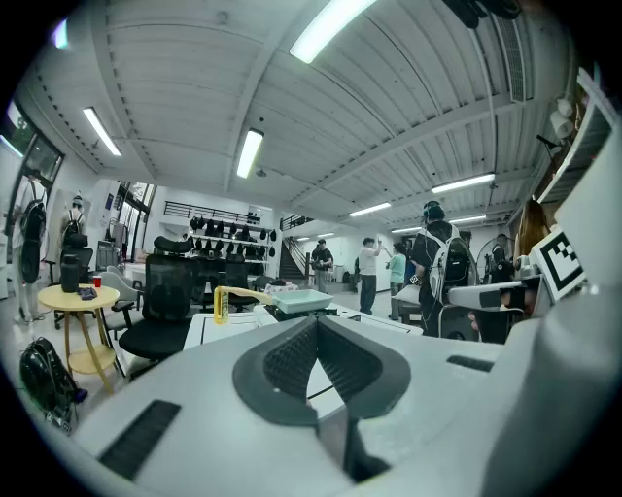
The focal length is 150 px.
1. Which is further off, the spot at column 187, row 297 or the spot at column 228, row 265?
The spot at column 228, row 265 is further.
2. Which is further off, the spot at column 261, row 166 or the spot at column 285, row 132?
The spot at column 261, row 166 is further.
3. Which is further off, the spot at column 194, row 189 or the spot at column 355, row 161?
The spot at column 194, row 189 is further.
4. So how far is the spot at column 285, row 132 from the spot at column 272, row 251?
Close to 2.39 metres.
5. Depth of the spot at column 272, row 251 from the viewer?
Estimated at 3.30 metres.
